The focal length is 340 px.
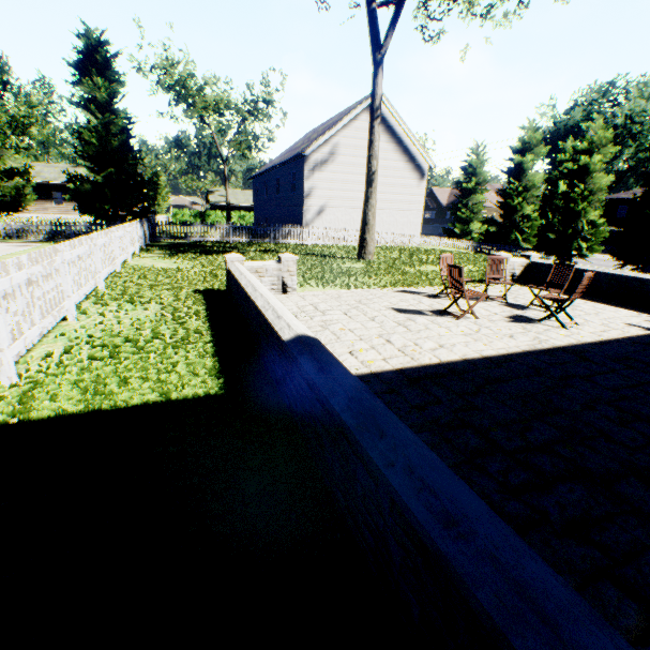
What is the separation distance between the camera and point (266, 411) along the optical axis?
3688 mm

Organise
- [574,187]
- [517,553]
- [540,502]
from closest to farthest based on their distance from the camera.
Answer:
[517,553] < [540,502] < [574,187]

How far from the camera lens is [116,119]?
866 inches

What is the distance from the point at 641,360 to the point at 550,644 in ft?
20.5

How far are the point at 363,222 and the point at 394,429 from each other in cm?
1504

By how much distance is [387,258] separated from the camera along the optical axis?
17.3 metres

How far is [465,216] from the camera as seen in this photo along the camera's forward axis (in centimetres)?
3503

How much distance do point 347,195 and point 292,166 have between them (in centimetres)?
487

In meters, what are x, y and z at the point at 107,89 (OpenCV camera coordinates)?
(-13.18, -14.30, 20.42)

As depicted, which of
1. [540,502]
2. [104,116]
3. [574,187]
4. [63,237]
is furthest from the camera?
[574,187]

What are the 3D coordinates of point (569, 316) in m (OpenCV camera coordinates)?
(5.20, -0.18, 7.38)

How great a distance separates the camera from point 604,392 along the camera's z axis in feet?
14.6

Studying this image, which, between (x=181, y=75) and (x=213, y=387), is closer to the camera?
(x=213, y=387)

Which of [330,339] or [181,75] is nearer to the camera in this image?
[330,339]

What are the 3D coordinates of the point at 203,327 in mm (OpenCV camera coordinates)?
(-2215, 39, 6242)

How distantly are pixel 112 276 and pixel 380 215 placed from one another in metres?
21.0

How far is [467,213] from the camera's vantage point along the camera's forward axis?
35317 millimetres

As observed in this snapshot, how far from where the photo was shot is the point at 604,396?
433 cm

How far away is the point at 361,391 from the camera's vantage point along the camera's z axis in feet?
8.04

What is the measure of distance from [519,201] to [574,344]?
28.7 meters

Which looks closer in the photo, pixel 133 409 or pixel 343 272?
pixel 133 409

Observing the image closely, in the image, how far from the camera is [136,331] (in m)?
5.85

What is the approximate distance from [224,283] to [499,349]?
747cm
